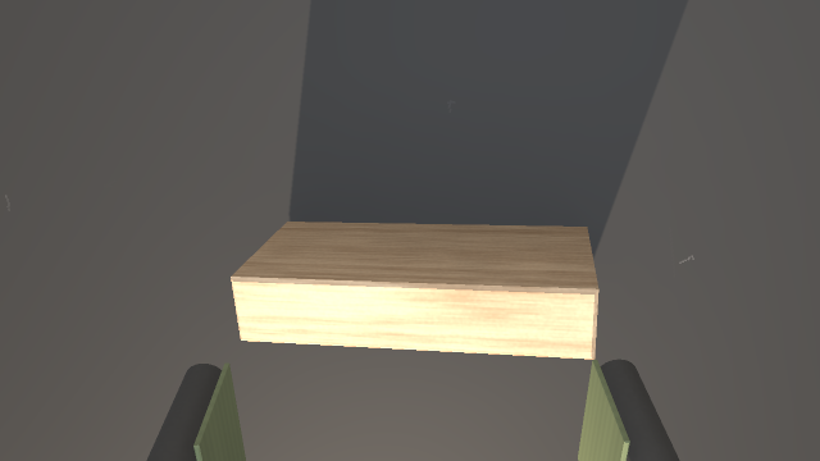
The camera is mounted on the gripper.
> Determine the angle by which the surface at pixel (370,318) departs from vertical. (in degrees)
90
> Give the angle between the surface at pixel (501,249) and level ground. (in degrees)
90
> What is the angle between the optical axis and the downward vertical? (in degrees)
23
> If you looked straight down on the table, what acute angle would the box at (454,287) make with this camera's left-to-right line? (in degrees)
3
